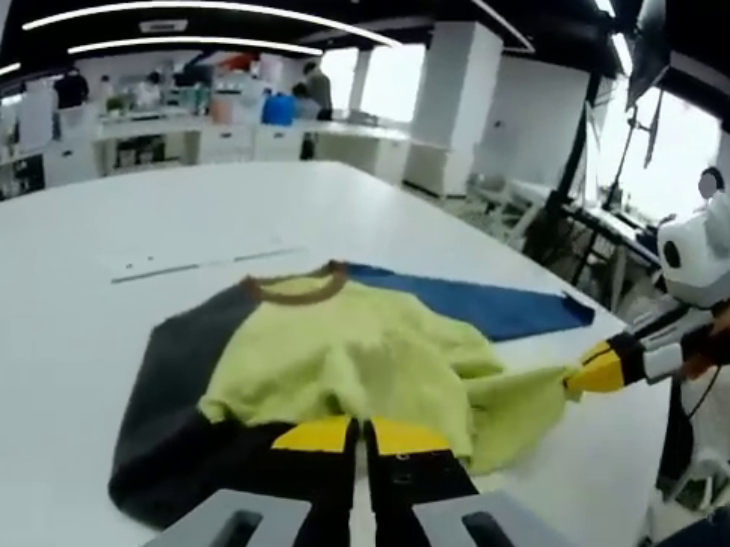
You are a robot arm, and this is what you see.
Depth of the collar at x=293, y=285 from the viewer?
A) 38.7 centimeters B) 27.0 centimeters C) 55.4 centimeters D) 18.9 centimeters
A
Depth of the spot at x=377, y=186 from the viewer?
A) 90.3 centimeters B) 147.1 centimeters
A
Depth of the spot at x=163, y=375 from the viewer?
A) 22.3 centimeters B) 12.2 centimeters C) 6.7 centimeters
A
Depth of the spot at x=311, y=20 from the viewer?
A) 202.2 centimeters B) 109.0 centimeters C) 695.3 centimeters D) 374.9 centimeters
D
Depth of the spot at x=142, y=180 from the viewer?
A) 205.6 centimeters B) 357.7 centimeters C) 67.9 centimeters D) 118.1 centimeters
C
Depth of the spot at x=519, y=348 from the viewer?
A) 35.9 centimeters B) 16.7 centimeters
A
